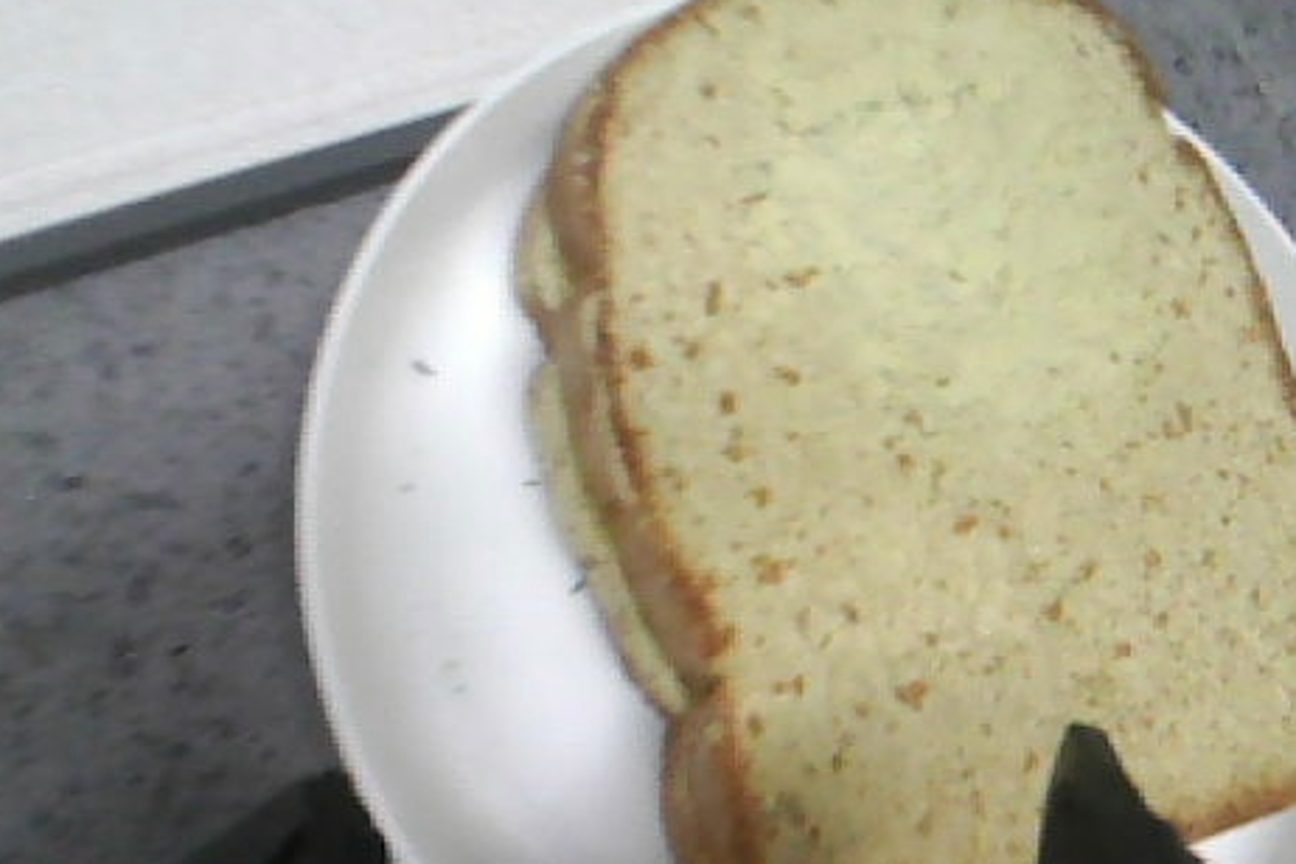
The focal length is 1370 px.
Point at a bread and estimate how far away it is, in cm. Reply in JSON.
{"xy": [921, 408], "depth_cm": 19.2}
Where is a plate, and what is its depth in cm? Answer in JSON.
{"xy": [497, 733], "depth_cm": 20.1}
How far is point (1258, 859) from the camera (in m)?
0.226
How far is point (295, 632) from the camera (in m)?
0.200
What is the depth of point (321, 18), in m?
0.220
